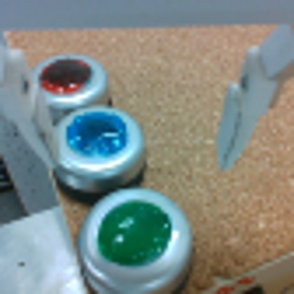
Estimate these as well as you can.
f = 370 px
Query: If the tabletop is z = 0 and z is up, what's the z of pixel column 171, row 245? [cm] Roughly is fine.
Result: Its height is 4 cm.
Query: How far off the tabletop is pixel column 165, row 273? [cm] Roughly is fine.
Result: Its height is 3 cm.
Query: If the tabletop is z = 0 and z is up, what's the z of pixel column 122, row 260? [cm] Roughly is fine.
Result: It's 4 cm up.
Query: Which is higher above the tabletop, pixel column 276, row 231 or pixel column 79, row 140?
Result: It's pixel column 79, row 140.
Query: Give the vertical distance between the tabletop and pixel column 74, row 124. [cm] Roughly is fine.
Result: It's 5 cm up.
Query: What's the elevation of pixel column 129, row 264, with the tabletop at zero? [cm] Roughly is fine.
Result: It's 4 cm up.
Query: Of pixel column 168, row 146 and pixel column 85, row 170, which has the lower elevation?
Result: It's pixel column 168, row 146.
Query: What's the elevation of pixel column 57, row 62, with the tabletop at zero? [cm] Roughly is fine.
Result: Its height is 4 cm.
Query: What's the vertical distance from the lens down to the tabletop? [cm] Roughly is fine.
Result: It's 23 cm up.
